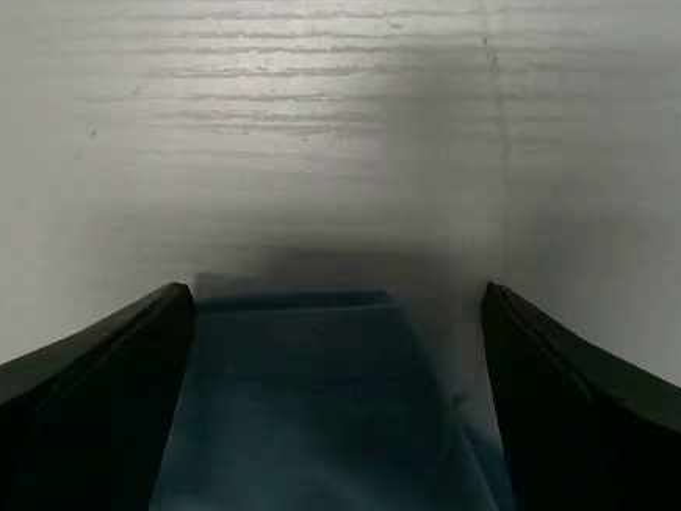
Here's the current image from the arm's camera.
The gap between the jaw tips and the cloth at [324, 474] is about 4 centimetres.
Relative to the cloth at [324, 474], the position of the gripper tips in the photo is higher.
